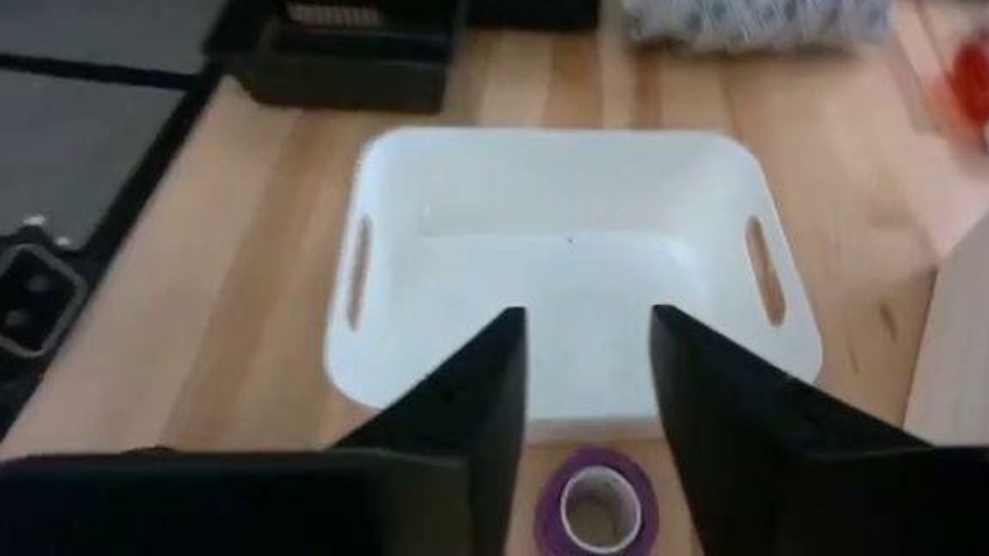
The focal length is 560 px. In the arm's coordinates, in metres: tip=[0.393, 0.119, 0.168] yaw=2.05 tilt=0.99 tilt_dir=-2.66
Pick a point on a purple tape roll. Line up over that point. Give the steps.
Purple tape roll: at (597, 510)
Going straight down, the gripper lands at: (572, 491)
Error right in the image ≈ 0.013 m
Error up in the image ≈ 0.000 m
Image right, in the arm's axes = (cos(yaw), sin(yaw)) = (cos(2.05), sin(2.05)) = (-0.461, 0.887)
Image up, in the arm's axes = (-sin(yaw), cos(yaw)) = (-0.887, -0.461)
Move = error right · image right + error up · image up = 0.013 · (-0.461, 0.887) + 0.000 · (-0.887, -0.461) = (-0.006, 0.012) m
New position = tip + move = (0.393, 0.119) + (-0.006, 0.012) = (0.387, 0.131) m
Distance to move = √((-0.006)² + 0.012²) = 0.013 m
Already lined up (within 0.02 m)? 0.013 < 0.02, so yes
